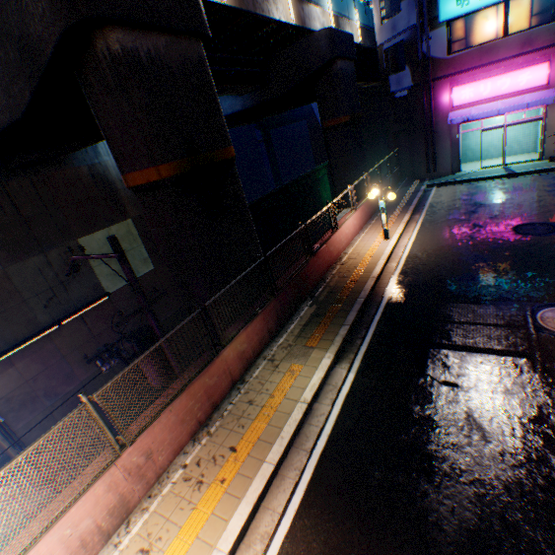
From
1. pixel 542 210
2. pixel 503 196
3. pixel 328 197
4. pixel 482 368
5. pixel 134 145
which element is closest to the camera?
pixel 482 368

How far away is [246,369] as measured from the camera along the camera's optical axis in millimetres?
7973

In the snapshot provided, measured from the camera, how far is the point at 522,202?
1358 cm

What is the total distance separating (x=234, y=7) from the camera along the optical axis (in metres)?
11.0

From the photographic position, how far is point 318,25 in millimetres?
16425

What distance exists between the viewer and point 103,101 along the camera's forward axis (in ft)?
24.4

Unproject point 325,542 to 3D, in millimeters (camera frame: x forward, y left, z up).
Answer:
(4476, -701, -3773)

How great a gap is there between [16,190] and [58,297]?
15.3 ft

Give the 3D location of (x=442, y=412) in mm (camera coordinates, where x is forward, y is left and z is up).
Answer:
(5728, -3076, -2513)

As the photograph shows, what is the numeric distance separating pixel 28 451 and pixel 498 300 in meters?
10.0

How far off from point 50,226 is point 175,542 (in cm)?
1411

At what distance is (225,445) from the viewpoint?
244 inches

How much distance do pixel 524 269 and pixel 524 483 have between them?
22.3 feet

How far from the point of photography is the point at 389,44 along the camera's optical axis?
65.4 feet

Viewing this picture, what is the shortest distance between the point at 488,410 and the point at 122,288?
16.7 metres

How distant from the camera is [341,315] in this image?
29.8ft

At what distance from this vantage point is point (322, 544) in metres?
4.47

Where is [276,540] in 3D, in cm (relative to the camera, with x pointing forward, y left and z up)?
(468, 0, -389)

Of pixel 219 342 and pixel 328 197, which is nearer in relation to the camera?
pixel 219 342

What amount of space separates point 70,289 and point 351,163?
16.3 metres

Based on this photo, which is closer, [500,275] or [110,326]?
[500,275]

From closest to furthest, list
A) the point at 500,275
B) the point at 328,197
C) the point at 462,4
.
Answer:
1. the point at 500,275
2. the point at 462,4
3. the point at 328,197

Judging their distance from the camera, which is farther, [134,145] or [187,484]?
[134,145]
